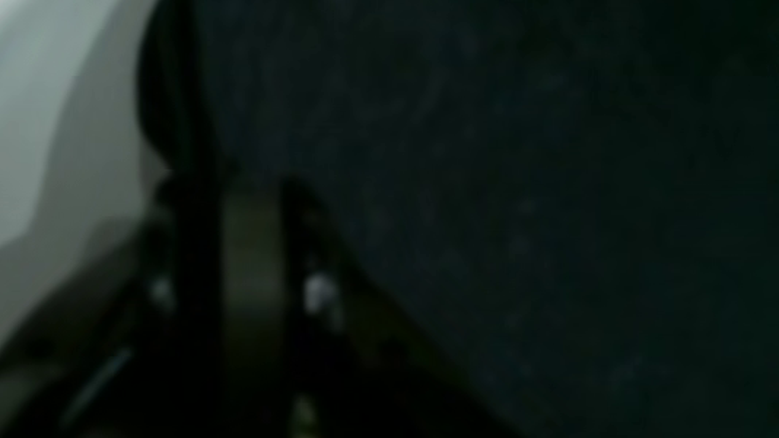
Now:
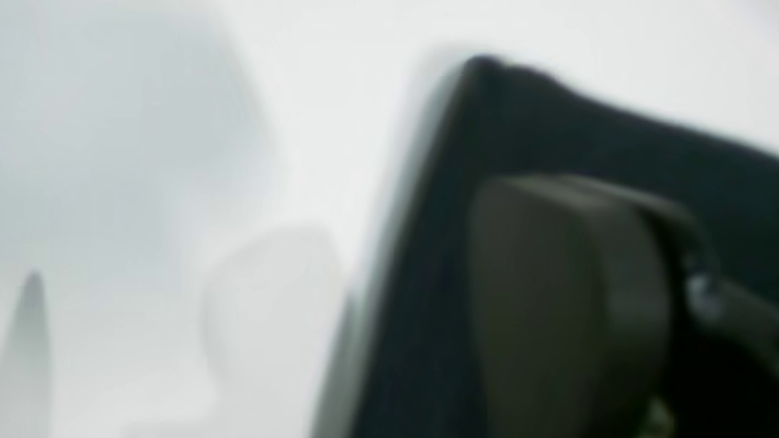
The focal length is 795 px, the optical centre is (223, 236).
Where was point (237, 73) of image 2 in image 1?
out of view
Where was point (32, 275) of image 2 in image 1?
out of view
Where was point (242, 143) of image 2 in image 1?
out of view
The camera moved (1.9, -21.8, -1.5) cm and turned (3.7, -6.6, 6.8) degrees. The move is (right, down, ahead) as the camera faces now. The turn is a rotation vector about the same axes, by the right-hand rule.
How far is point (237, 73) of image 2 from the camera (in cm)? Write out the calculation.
In image 1: out of view, so can't triangulate
Depth ~ 17.0 cm
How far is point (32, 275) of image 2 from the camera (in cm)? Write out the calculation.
In image 1: out of view, so can't triangulate
Depth ~ 16.6 cm
